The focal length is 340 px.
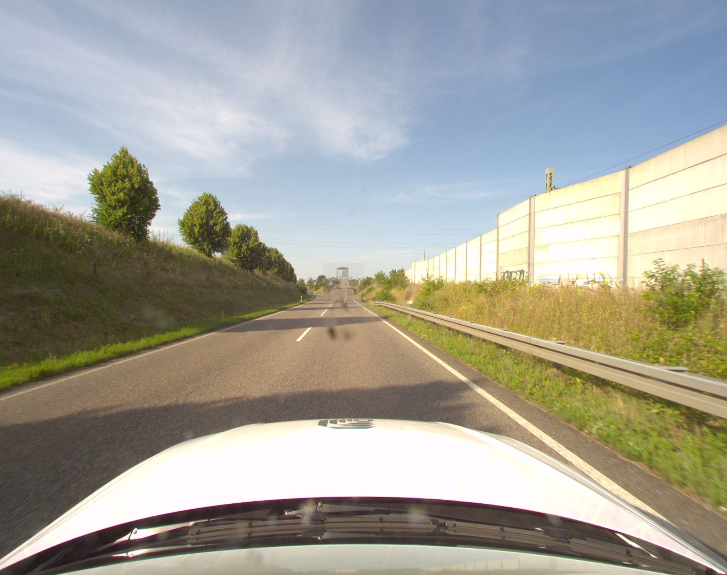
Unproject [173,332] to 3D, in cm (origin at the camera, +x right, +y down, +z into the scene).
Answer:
(-738, 170, 1256)

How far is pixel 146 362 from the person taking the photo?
7267mm

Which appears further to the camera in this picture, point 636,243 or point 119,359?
point 636,243

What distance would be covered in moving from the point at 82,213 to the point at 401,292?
107ft

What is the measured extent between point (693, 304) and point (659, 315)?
0.57 metres

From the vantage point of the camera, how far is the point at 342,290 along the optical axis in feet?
138

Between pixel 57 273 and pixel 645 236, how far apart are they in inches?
971

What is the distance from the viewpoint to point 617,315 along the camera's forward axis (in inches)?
352

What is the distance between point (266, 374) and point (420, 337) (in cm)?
611

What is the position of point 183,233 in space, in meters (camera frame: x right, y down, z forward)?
(-20.67, -6.07, 37.39)

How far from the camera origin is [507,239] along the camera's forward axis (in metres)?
25.0

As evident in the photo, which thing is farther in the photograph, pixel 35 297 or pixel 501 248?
pixel 501 248

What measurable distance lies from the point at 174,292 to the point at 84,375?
15.1m

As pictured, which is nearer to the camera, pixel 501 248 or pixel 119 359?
pixel 119 359

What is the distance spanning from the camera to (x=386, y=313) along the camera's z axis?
2215 cm

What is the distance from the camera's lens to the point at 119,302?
47.7ft

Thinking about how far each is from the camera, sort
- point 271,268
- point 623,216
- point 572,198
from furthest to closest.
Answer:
point 271,268 > point 572,198 > point 623,216

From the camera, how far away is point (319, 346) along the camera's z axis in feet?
31.0

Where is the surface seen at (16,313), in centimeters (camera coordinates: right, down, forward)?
(-1035, 77, 936)

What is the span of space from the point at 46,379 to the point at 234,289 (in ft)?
91.7

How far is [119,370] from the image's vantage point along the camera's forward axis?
6.44 m

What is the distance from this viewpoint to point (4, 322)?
8.84 meters

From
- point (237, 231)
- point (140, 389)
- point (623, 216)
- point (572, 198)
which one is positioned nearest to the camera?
point (140, 389)
